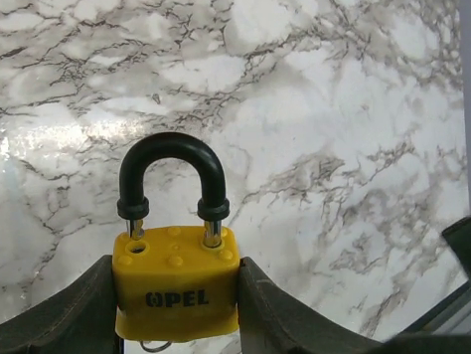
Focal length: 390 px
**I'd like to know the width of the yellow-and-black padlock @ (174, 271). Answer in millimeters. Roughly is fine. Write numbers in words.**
Forty-one millimetres.

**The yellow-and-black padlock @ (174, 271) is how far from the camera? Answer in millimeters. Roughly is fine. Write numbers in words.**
One hundred twenty-eight millimetres.

